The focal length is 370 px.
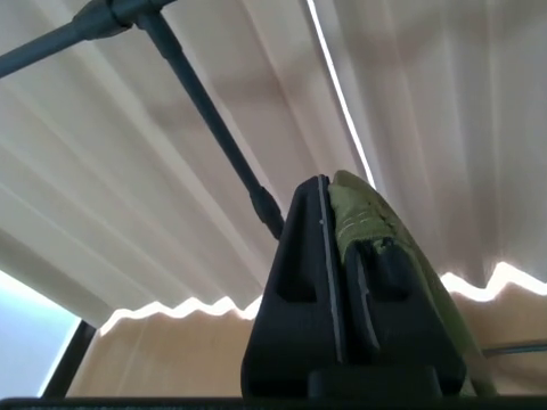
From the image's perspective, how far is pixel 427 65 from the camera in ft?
2.138

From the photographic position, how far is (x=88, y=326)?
1741mm

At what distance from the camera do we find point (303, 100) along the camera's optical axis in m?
0.754

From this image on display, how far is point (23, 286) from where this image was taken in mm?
1471

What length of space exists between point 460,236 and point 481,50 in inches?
20.51

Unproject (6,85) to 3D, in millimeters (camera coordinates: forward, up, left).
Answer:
(829, 252, 561)

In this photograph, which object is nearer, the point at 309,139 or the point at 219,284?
the point at 309,139

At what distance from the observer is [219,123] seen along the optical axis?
17.19 inches

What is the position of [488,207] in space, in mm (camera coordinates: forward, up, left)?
(898, -7, -542)

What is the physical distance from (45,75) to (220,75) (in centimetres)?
36.9

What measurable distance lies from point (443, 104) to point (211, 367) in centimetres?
121.2

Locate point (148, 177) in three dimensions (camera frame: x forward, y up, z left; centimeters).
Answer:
(99.8, 7.2, 32.1)

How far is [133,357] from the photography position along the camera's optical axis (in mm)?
1606

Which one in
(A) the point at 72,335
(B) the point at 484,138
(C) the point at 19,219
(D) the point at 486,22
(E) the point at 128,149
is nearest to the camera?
(D) the point at 486,22

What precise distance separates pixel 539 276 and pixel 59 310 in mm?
1751

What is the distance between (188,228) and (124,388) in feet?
2.706

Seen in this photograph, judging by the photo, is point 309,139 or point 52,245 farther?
point 52,245

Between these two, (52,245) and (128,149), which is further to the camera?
(52,245)

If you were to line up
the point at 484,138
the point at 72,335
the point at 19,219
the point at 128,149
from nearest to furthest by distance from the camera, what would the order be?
the point at 484,138
the point at 128,149
the point at 19,219
the point at 72,335

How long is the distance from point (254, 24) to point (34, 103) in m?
0.523

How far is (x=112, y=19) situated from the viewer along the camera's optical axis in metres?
0.354

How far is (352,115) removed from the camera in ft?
2.427

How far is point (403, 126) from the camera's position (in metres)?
0.770
